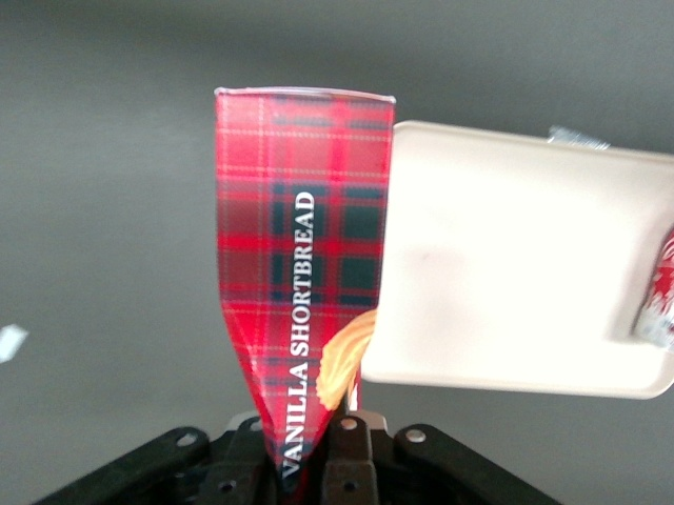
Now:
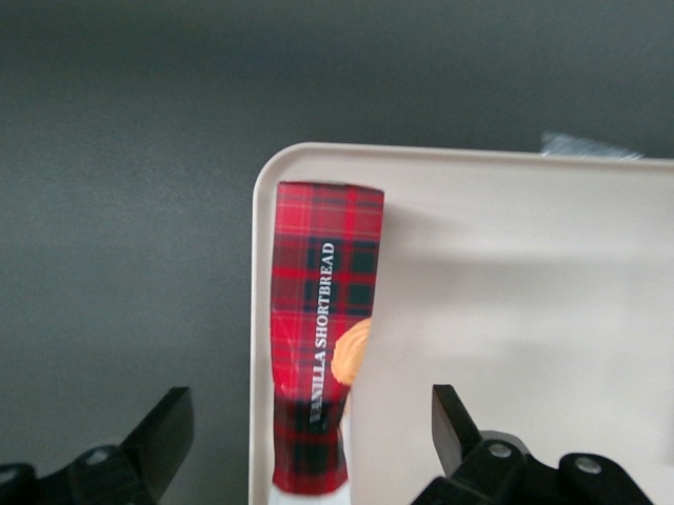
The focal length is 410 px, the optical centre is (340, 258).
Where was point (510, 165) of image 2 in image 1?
[528, 145]
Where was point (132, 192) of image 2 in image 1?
hidden
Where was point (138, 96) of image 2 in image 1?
[304, 82]
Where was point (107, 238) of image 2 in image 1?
hidden
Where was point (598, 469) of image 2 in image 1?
on the gripper
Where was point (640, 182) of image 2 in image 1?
[606, 162]
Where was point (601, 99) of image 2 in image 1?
[589, 107]
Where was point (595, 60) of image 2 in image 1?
[587, 82]
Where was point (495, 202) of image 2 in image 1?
[517, 168]
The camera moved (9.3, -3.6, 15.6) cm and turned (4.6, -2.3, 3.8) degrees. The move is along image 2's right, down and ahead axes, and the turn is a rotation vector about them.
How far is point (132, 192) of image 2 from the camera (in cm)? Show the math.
In image 1: hidden, so can't triangulate
Depth ≈ 24.9 cm
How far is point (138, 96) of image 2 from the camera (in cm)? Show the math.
In image 1: (304, 82)
Lens distortion: small
With the camera's turn undone = (304, 82) rotated by (-4.6, 2.3, -3.8) degrees = (311, 122)
Parallax in x = 311 − 138 = 173 px
Pixels from centre = 311 − 340 = -29 px
Depth = (focal length × move right − pixels from centre × move ahead) / parallax = (410 × 9.3 − (-29) × 15.6) / 173 = (3813 − (-452.4)) / 173 = 4265.4 / 173 = 24.7 cm
